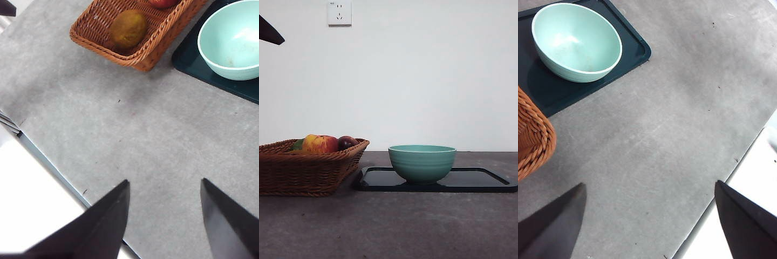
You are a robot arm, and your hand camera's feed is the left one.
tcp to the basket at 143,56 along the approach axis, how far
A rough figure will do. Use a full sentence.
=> The axial distance from the jaws to the basket at 143,56 is 27 centimeters.
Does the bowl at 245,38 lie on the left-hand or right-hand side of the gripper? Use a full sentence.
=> Measured against the claw, the bowl at 245,38 lies right.
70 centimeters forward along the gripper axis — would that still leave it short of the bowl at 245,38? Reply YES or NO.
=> NO
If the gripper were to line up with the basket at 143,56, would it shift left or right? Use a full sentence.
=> With respect to the fingers, the basket at 143,56 is located on the left.
